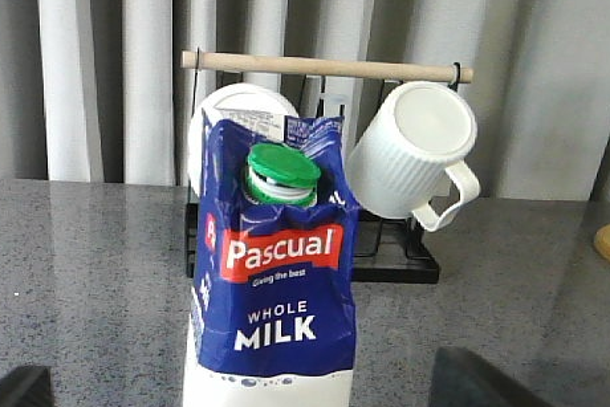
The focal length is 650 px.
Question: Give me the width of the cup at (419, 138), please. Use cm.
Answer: 9.9

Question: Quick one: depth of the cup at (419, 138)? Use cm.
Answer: 49.3

